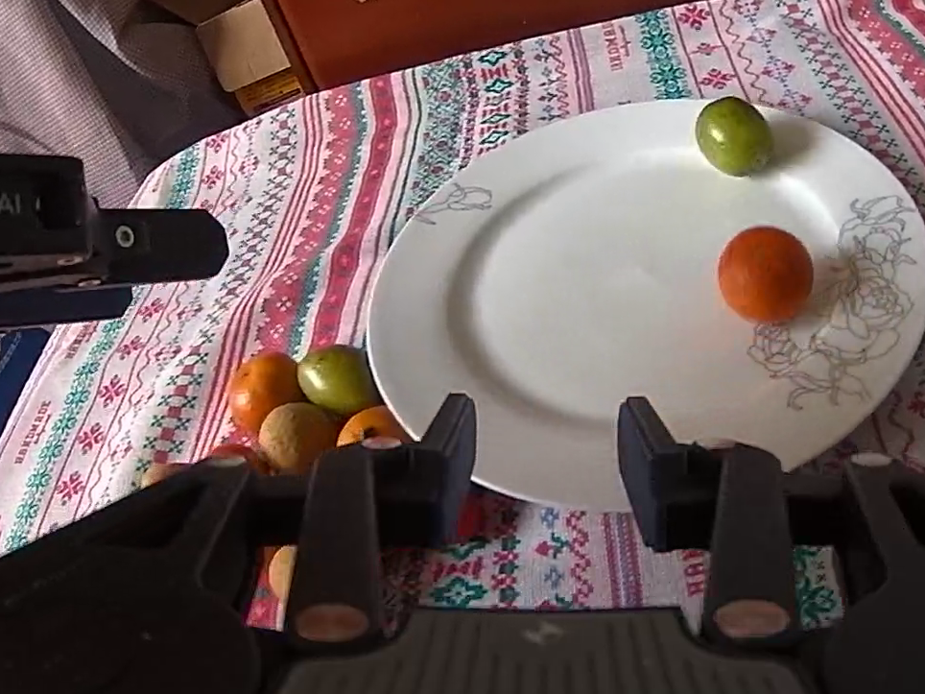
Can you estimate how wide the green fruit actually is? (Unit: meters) about 0.030 meters
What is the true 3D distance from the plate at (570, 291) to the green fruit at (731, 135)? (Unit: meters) about 0.091 meters
